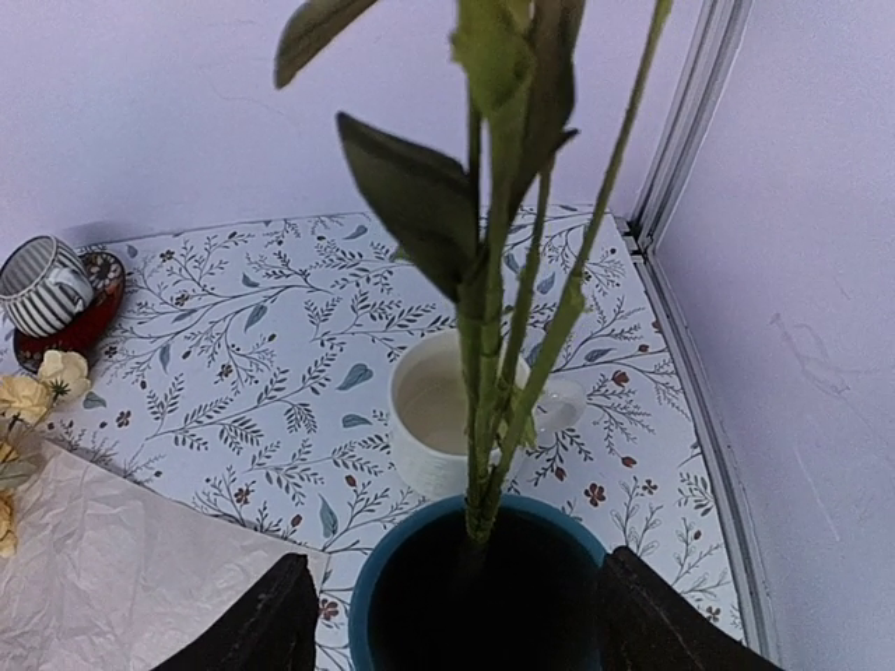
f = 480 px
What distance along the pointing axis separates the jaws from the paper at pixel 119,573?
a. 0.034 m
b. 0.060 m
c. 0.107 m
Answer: c
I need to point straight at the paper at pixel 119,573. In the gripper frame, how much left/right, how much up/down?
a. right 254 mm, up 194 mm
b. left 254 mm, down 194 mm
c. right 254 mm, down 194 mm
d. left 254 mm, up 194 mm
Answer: b
